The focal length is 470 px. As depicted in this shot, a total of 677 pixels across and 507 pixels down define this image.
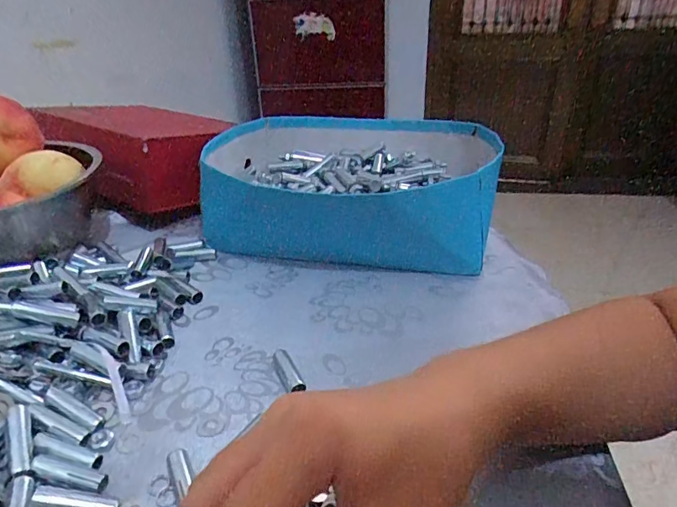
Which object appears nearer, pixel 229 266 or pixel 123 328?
pixel 123 328

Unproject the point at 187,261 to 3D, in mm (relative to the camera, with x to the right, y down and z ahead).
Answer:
(-147, 8, 462)

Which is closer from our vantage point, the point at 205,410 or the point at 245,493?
the point at 245,493

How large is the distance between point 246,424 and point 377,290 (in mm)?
173

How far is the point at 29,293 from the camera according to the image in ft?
1.18

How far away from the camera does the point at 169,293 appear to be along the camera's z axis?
0.41 m

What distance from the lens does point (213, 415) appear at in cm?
29.9

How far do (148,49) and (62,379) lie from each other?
1015 millimetres

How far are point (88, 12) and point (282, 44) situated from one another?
2.032 ft

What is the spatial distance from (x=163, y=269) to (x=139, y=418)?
0.17 metres

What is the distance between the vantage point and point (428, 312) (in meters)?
0.39

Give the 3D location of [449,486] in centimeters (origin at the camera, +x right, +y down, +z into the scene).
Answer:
(3.9, 8.2, 16.6)

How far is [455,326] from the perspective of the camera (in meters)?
0.37

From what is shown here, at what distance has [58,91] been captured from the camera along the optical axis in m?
1.05

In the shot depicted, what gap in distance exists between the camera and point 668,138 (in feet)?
1.80

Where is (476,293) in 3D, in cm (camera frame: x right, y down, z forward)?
(12.1, 3.5, 41.5)

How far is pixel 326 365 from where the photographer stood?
335mm

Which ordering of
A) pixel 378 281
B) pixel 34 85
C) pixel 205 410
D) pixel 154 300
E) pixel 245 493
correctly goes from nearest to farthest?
pixel 245 493, pixel 205 410, pixel 154 300, pixel 378 281, pixel 34 85

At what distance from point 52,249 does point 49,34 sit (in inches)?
30.49

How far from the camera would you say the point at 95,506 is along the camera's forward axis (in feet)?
0.78

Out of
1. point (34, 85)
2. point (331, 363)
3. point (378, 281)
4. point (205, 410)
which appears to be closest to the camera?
point (205, 410)

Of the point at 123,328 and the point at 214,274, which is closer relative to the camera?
the point at 123,328

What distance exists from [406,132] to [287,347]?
1.122ft
